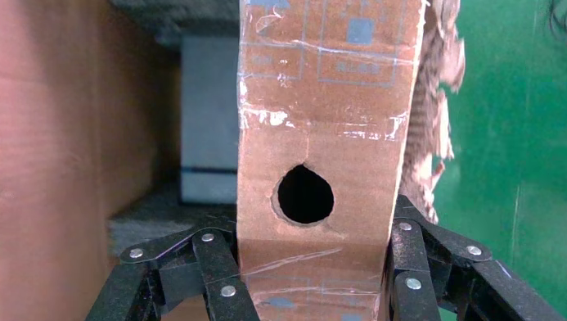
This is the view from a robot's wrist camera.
Operator: please estimate depth for point (119, 228)
(A) 7.1 inches (B) 15.2 inches
Robot: (B) 15.2 inches
Operator: what is distance of point (499, 36) to the camera
(A) 134.4 inches (B) 16.7 inches (C) 67.1 inches (D) 33.5 inches
Robot: (B) 16.7 inches
Operator: When you look at this picture and think about how far things are from the camera, which would you say is nearer, point (131, 6) or point (519, 119)?
(A) point (131, 6) (B) point (519, 119)
Robot: (A) point (131, 6)
Operator: Find the distance between point (471, 227) and the camera.
(A) 29.5 inches (B) 11.5 inches (C) 47.4 inches (D) 18.4 inches
Robot: (D) 18.4 inches
Operator: Camera-to-point (192, 146) range?
(A) 81.3 inches (B) 18.4 inches (C) 49.6 inches (D) 30.2 inches
Robot: (B) 18.4 inches
